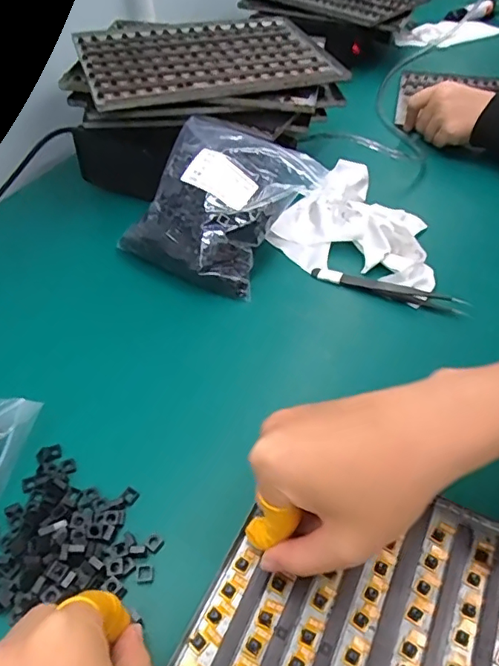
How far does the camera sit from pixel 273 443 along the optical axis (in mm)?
240

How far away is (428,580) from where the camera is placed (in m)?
0.283

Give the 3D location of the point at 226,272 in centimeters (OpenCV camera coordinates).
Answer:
(-1.9, -5.0, 43.3)

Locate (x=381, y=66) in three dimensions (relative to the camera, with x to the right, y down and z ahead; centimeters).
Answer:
(20.6, -41.6, 81.9)

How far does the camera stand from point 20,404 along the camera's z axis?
1.094 ft

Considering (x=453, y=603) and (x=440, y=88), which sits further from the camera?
(x=440, y=88)

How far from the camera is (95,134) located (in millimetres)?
512

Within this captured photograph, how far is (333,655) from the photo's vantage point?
25.8 centimetres

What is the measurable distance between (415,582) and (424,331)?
210mm

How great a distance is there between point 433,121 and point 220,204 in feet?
1.017

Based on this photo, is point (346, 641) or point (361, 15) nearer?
point (346, 641)

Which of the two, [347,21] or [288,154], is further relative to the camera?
[347,21]

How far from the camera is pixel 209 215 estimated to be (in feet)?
1.407

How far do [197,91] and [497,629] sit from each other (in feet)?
1.547

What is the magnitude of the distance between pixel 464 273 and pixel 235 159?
0.301 meters

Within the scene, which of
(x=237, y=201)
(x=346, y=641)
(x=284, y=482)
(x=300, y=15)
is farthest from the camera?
(x=300, y=15)

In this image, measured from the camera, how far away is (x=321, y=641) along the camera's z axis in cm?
26.3

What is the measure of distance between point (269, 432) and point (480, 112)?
499 millimetres

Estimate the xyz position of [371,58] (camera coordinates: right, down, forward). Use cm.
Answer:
(18.6, -41.8, 79.8)

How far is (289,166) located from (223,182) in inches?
2.88

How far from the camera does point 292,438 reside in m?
0.239

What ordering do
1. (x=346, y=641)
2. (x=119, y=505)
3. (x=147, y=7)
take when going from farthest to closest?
(x=147, y=7)
(x=119, y=505)
(x=346, y=641)

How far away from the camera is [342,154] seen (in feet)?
1.885
